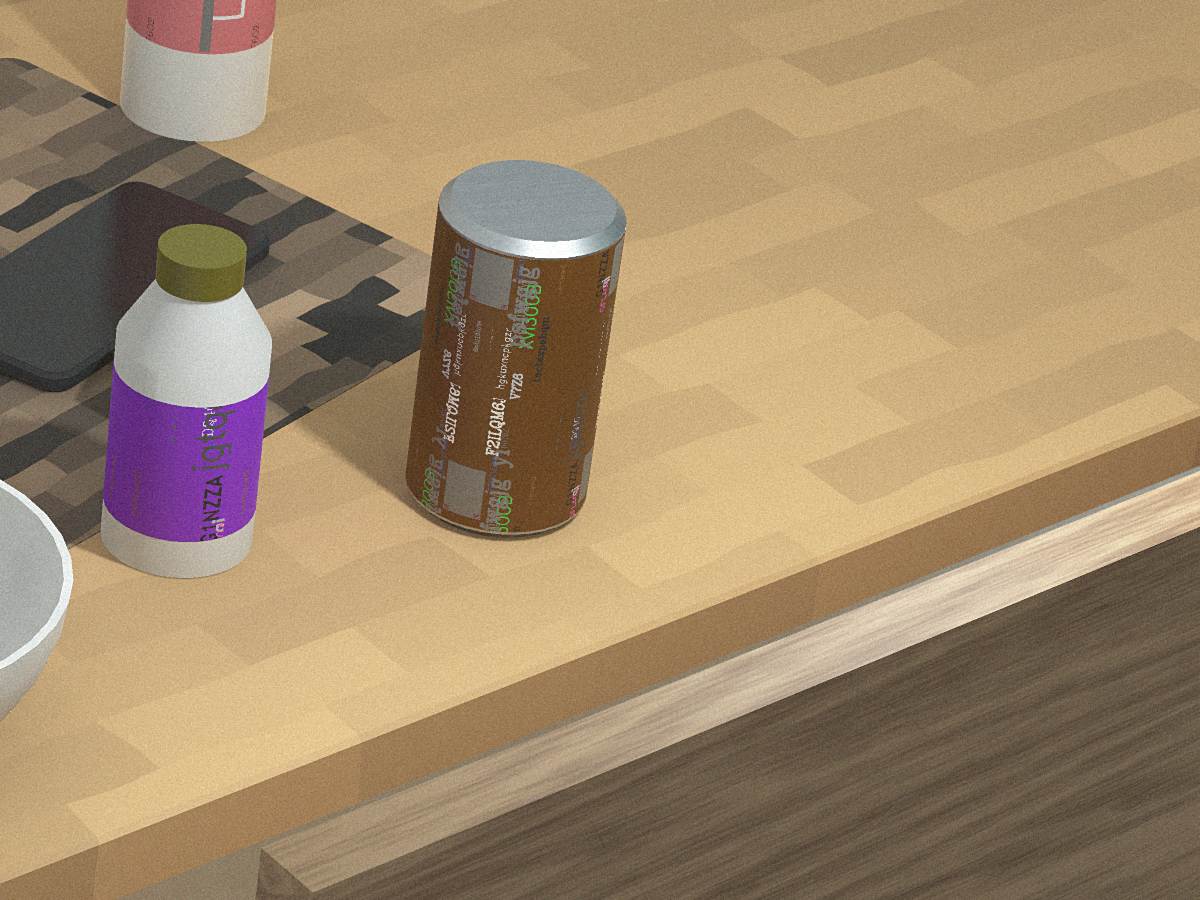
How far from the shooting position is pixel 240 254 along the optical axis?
1503 mm

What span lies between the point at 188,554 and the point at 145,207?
246mm

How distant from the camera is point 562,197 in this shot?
1556mm

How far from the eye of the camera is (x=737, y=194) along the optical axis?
1.83 m

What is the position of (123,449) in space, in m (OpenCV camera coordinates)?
(-0.163, 0.000, 1.526)

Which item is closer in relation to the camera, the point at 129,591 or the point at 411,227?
the point at 129,591

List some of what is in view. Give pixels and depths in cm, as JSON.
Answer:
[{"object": "can", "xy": [514, 347], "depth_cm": 154.5}, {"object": "bottle", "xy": [187, 412], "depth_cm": 150.8}]

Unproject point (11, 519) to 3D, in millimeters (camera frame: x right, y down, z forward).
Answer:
(-194, 23, 1467)

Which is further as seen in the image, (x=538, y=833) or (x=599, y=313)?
(x=599, y=313)

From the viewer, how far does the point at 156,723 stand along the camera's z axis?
147.1cm

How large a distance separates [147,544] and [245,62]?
0.33 meters

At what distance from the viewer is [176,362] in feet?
4.92

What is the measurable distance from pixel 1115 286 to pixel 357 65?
0.34m

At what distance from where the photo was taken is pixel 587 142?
185.5cm

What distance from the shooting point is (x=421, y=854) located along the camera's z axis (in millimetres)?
1057

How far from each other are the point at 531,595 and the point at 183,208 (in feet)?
0.90

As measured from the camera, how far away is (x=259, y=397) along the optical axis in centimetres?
152.3
